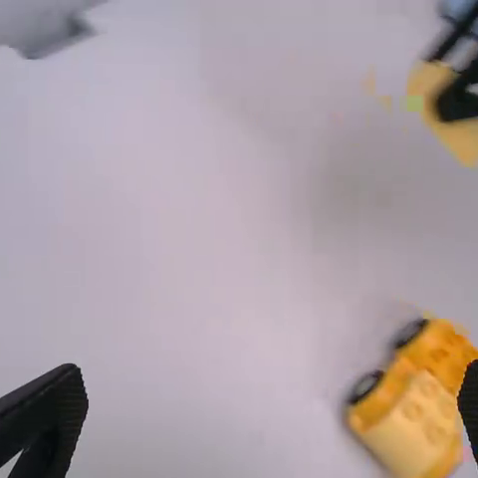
Which side edge, left or right, could the studs at pixel [432, 431] reach only after the longer sideways trip? Answer: Left
For the quickest grab of the studs at pixel [432, 431], should the gripper parked at the left or right edge of the picture be used? Answer: Right
